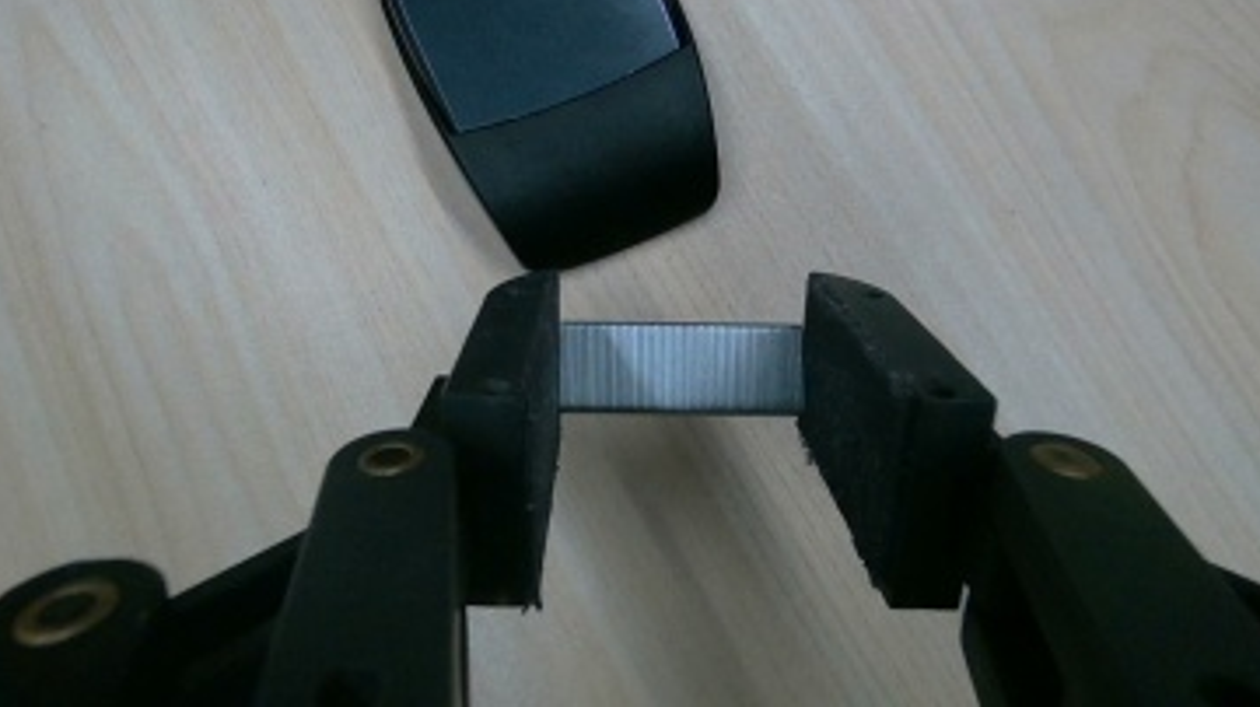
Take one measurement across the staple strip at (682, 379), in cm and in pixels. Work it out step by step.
Real size ≈ 1.1 cm
Endpoints: (682, 323), (682, 411)
Size in pixels = 411 − 323 = 88 px
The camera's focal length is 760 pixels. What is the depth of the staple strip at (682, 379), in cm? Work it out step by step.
Distance from the camera = focal length × real size ÷ size in pixels = 760 × 1.1 ÷ 88 = 9.5 cm
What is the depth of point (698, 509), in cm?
13.4
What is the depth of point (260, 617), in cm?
6.2
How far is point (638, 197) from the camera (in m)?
0.135
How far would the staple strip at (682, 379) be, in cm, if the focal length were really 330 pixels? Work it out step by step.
Distance from the camera = focal length × real size ÷ size in pixels = 330 × 1.1 ÷ 88 = 4.1 cm
